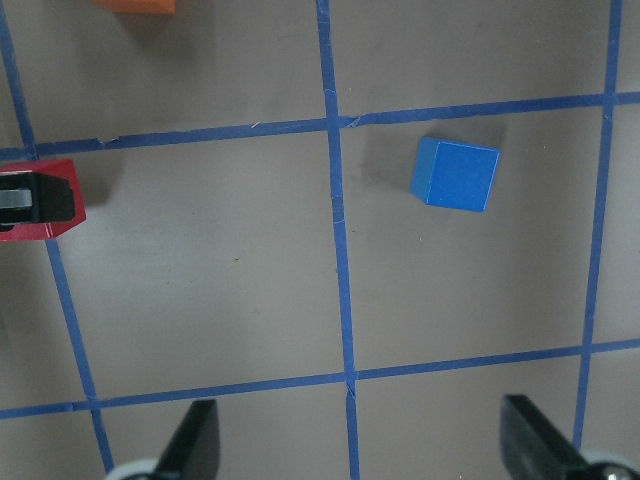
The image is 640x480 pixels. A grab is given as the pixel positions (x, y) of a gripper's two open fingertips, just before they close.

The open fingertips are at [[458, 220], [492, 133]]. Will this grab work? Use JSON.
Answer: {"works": true}

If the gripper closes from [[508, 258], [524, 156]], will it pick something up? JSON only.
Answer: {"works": false, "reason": "misses"}

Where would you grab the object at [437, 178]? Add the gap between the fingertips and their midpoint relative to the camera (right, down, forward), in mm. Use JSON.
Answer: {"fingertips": [[402, 158], [495, 188]], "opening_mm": 84, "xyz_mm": [104, -54, 381]}

